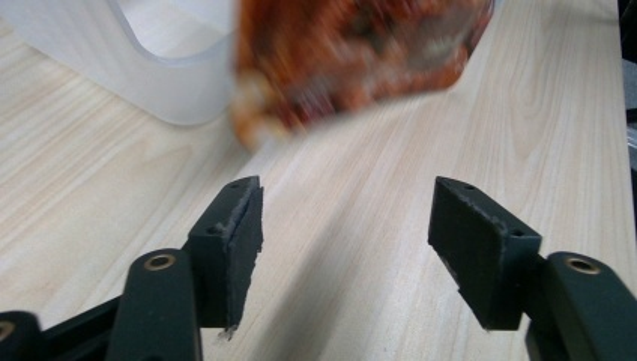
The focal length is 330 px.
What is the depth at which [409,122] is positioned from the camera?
19.8 centimetres

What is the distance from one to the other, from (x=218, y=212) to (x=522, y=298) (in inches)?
2.75

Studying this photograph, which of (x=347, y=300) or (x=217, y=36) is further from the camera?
(x=217, y=36)

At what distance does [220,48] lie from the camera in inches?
5.44

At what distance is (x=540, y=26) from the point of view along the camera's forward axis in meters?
0.28

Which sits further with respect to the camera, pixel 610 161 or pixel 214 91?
pixel 610 161

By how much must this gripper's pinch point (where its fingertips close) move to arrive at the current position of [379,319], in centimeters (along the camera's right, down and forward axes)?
(1.6, 5.2, 2.5)

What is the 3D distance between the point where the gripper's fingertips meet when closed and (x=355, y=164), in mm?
66

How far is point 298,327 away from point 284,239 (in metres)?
0.04

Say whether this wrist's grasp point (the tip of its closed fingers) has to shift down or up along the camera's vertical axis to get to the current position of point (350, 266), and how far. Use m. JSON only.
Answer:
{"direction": "down", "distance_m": 0.032}

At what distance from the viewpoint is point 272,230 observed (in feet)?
0.50

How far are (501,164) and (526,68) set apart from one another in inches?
4.08

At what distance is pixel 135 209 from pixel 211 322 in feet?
0.33

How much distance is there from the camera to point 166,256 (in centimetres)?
6.6

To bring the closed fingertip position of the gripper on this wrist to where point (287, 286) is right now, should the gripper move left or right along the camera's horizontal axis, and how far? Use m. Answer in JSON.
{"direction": "left", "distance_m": 0.023}

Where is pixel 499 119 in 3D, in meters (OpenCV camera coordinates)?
(0.117, -0.040, 0.210)

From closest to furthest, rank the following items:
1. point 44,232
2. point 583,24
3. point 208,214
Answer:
point 208,214 < point 44,232 < point 583,24

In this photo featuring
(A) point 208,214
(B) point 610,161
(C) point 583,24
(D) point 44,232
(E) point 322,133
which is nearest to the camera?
(A) point 208,214

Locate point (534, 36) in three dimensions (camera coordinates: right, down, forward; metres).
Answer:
(0.177, -0.118, 0.266)

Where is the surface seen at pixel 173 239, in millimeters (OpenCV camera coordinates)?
(-64, 26, 144)

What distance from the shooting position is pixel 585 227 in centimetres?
17.7

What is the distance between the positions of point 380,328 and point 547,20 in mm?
304

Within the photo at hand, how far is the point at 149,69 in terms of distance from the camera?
12.9cm

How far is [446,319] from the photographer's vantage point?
0.467ft

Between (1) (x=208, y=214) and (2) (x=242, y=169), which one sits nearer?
(1) (x=208, y=214)

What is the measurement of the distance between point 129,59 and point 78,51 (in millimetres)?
44

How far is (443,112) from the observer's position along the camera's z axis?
20.7cm
